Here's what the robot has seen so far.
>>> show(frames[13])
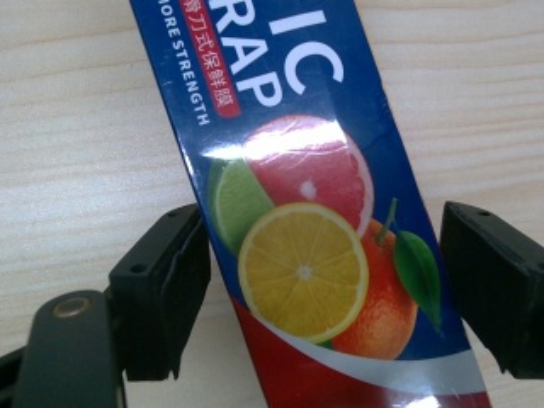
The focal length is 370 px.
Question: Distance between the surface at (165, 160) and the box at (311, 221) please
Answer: about 7.5 cm

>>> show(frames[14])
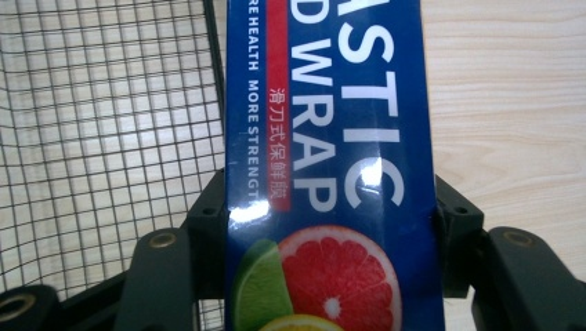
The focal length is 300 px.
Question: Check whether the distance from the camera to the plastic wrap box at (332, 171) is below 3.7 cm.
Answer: no

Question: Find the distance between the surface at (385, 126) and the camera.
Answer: about 7.9 cm

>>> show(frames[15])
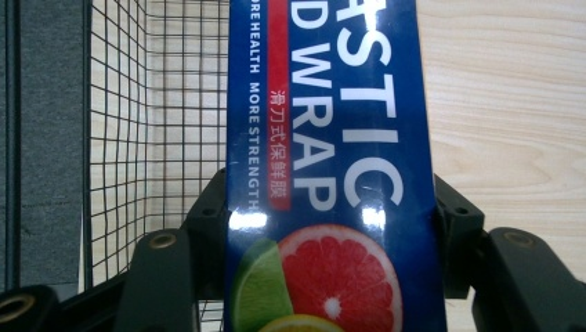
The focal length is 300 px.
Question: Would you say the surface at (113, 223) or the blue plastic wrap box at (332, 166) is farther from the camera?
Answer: the surface at (113, 223)

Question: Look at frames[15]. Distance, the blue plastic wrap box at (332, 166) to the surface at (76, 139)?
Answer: about 101.3 cm

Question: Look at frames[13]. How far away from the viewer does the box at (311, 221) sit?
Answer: about 7.7 cm

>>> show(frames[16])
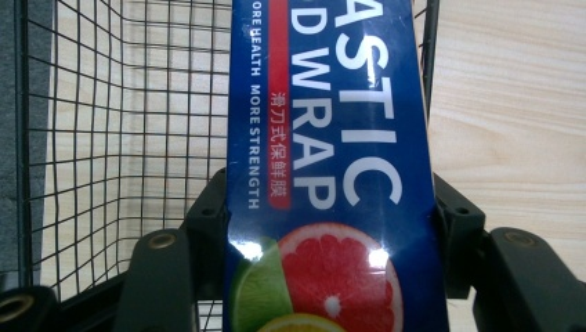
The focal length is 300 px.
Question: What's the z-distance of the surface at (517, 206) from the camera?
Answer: about 21.0 cm

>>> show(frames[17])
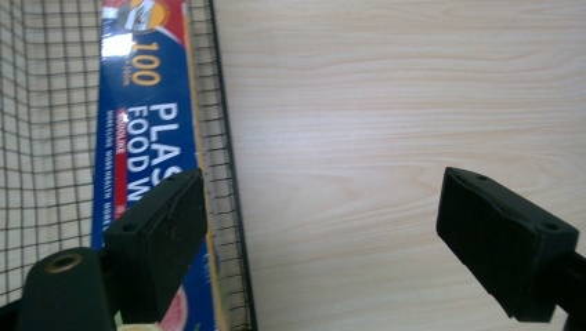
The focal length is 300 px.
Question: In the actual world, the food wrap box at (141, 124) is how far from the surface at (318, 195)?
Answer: about 15.3 cm

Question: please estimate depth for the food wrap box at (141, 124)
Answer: about 15.8 cm

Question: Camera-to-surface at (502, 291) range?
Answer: about 7.3 cm

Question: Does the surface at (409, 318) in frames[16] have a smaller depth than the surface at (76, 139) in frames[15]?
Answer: yes

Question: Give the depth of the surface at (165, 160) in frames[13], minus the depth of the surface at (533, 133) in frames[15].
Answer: -11.7 cm

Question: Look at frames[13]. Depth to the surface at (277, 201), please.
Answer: about 7.8 cm

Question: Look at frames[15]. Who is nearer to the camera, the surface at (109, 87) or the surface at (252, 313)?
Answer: the surface at (252, 313)

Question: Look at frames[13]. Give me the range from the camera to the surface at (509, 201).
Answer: about 14.8 cm

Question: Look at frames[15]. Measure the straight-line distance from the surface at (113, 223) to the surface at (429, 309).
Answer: about 21.7 cm

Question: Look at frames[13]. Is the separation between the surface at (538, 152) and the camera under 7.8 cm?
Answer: no

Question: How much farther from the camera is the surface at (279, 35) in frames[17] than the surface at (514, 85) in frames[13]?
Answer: 12.8 cm

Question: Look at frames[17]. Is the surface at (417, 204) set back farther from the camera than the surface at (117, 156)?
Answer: yes

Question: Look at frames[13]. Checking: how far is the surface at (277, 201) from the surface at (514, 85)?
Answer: about 13.3 cm

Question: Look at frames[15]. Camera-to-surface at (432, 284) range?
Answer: about 7.4 cm

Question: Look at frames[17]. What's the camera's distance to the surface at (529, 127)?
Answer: about 30.9 cm

